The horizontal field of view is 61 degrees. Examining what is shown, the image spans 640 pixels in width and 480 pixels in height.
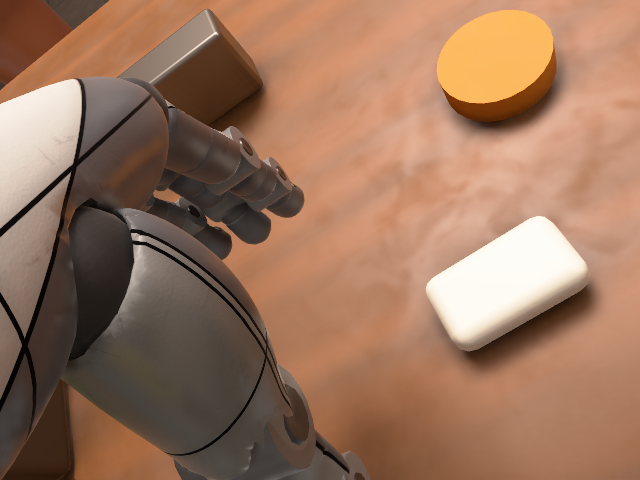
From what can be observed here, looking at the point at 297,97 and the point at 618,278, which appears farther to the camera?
the point at 297,97

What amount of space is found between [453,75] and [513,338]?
6.02 inches

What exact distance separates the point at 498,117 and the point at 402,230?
0.084 metres

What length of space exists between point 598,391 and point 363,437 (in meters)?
0.112

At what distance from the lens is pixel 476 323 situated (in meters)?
0.251

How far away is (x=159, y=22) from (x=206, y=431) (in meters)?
0.503

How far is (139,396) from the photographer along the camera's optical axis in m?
0.087

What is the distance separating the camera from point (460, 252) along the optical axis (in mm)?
291

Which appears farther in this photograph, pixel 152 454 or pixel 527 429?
pixel 152 454

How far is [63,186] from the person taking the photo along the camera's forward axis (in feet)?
0.268

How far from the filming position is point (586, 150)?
28.2cm

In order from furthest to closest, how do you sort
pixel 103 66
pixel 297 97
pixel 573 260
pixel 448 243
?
pixel 103 66 → pixel 297 97 → pixel 448 243 → pixel 573 260

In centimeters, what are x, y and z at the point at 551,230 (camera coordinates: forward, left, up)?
(25.3, -10.7, 0.4)

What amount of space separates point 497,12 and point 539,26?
2.9 centimetres

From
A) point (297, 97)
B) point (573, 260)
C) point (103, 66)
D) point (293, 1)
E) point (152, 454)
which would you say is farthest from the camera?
point (103, 66)

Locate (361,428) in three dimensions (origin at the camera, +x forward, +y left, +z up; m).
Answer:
(0.279, -0.021, -0.096)

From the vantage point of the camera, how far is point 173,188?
0.200 metres

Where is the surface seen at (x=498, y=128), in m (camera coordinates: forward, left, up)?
(0.310, -0.101, 0.063)

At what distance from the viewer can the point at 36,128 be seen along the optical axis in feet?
0.287

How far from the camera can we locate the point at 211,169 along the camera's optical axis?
0.539ft

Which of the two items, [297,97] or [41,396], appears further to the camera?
[297,97]

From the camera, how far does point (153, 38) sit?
512mm

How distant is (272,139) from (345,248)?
0.111 meters
